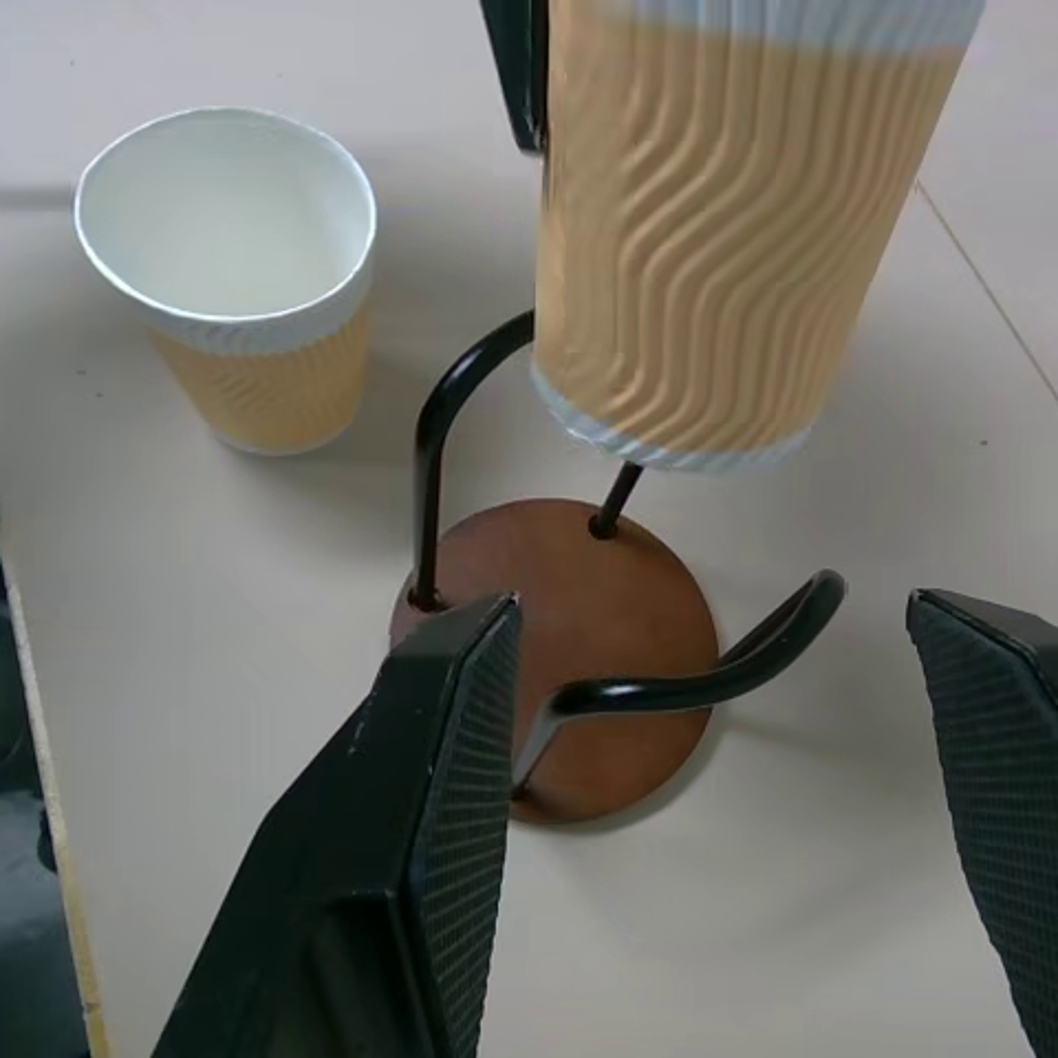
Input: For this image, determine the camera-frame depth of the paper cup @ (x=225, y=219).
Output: 27 centimeters
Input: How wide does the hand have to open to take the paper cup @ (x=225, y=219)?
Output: 7 centimeters
